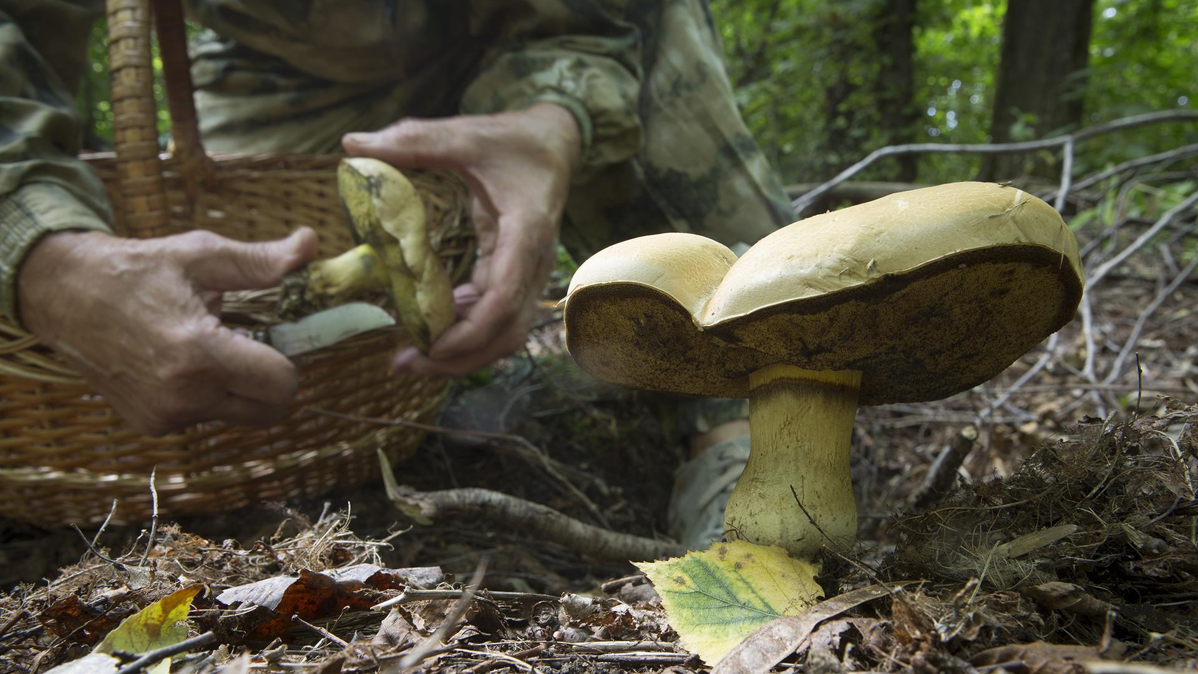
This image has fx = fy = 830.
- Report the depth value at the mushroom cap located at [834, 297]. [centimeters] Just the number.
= 20.6
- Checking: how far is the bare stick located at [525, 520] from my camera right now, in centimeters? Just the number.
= 33.1
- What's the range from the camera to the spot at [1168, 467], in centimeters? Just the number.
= 24.6
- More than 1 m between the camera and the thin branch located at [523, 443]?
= No.
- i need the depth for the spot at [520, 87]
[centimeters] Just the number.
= 51.7
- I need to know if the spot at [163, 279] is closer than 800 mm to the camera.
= Yes.
